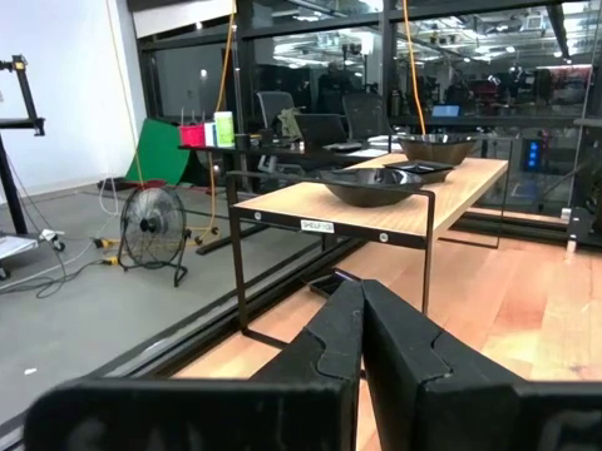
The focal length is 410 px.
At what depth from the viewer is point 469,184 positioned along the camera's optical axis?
462 millimetres

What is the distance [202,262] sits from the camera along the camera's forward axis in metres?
3.134

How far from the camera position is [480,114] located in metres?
3.403

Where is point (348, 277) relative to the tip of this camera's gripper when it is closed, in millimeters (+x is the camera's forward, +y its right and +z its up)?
(455, 50, -53)

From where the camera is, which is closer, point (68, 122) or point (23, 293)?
point (23, 293)

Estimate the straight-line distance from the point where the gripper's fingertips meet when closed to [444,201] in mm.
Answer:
317

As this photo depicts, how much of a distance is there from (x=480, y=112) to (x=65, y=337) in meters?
3.422

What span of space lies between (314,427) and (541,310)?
52.4cm

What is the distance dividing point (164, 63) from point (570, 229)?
4.803 metres

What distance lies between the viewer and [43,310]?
2.507 m

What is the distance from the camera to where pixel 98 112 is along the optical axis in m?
4.613

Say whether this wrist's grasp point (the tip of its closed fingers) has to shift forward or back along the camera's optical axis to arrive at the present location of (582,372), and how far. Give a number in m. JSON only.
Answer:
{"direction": "forward", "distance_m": 0.248}

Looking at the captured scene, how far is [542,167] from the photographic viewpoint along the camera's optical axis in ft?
10.714

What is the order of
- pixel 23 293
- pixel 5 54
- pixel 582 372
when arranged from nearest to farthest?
pixel 582 372 < pixel 23 293 < pixel 5 54

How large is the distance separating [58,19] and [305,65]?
2.497m

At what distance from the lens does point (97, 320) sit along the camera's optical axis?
2.357 metres

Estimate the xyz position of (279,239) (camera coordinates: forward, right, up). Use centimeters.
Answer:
(327.8, -17.0, -11.6)

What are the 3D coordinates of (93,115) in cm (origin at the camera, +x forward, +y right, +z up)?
(457.1, -227.2, 120.5)

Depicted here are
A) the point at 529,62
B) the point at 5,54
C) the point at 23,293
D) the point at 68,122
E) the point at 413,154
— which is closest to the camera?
the point at 413,154

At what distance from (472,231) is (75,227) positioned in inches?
161.26

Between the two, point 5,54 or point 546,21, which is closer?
point 546,21

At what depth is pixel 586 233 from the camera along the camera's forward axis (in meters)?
0.642

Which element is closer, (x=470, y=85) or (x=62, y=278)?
(x=62, y=278)

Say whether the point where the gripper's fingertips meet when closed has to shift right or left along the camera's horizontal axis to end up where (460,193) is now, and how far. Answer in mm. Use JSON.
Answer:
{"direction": "right", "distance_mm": 154}

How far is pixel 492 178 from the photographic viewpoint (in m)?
0.504

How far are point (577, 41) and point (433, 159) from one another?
3342mm

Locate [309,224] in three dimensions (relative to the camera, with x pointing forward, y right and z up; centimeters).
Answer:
(35.8, 0.8, 0.0)
